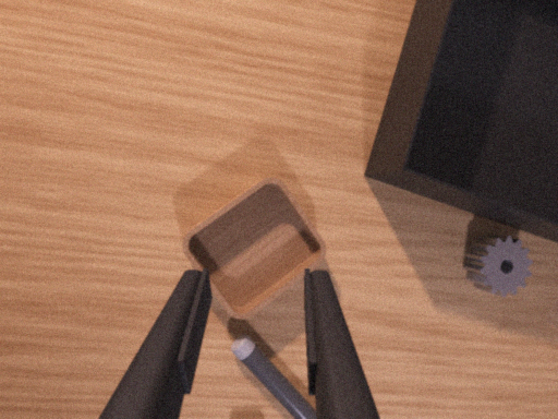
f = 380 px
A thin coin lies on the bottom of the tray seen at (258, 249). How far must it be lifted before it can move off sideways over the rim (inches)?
0.7
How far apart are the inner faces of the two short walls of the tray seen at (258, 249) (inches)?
2.9
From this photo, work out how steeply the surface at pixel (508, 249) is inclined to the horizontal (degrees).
0
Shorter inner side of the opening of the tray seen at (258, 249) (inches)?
2.5
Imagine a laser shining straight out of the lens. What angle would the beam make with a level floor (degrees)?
79
